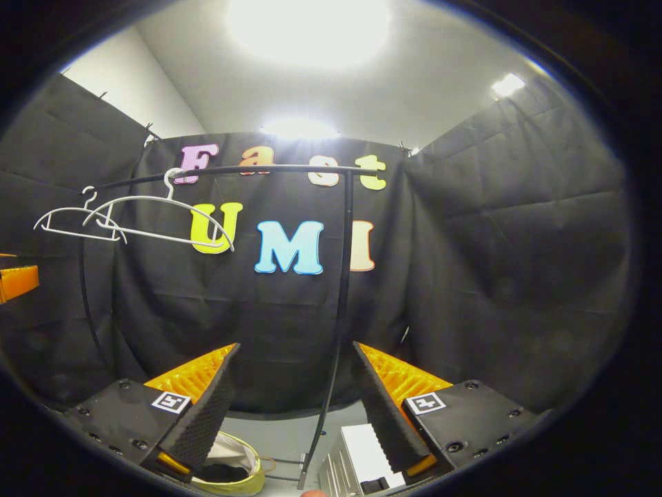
From this vantage point, how far off is the spot at pixel x=483, y=268 in millimeters? No need to be exact.
Answer: Approximately 703 mm
Camera distance of the spot at pixel x=338, y=260 in millimeters? No need to be exact.
Answer: Approximately 1126 mm
How far does the spot at pixel x=454, y=221 lie from the point of view of this shot in millimeters? No need to be exact.
Answer: Approximately 875 mm
What's the z-distance of the spot at pixel x=285, y=112 from the camera in millimeters? No need to be exact.
Answer: Approximately 2275 mm
checking depth order, the spot at pixel x=318, y=147 or the spot at pixel x=360, y=117 nearer the camera?
Answer: The spot at pixel x=318, y=147
What's the range from the camera to the spot at pixel x=466, y=281 in millimeters? No need to be exact.
Answer: Approximately 782 mm
